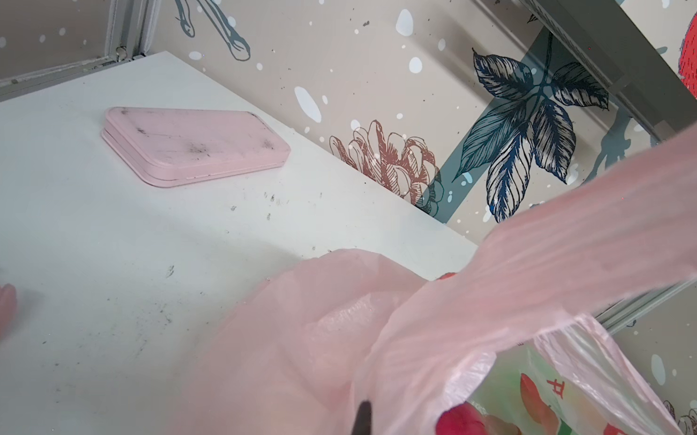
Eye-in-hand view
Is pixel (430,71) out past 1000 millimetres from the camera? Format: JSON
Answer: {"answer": false}
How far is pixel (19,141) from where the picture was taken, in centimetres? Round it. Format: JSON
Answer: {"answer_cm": 29}
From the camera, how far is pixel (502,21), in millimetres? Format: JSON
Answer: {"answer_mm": 515}
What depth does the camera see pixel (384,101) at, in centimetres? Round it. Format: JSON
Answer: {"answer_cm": 59}
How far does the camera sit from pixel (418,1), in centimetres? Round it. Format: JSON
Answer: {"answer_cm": 51}
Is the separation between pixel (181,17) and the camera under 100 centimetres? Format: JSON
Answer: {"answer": true}
